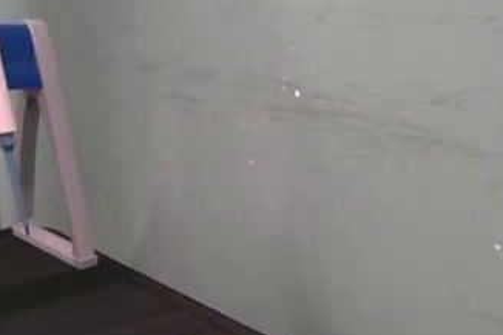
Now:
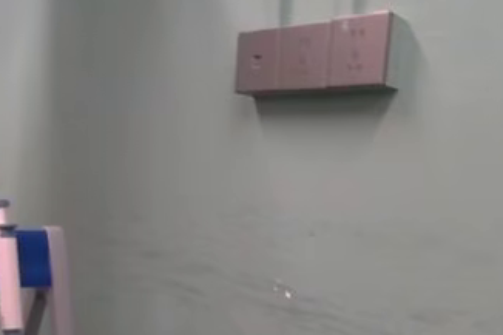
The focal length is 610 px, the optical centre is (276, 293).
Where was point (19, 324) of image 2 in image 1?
[12, 128]
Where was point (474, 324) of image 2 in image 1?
[500, 103]
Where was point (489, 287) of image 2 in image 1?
out of view
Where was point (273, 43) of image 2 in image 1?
out of view
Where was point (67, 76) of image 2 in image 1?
out of view
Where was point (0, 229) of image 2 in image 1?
out of view
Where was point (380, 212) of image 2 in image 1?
out of view
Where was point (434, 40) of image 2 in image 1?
out of view
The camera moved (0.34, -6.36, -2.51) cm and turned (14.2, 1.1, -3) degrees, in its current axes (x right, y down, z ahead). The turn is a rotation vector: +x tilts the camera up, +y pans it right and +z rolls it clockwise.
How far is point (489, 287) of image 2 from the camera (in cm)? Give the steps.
In image 1: out of view, so can't triangulate
Depth by eye ≈ 70.3 cm
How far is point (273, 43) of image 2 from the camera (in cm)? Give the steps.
In image 1: out of view, so can't triangulate
Depth by eye ≈ 85.5 cm
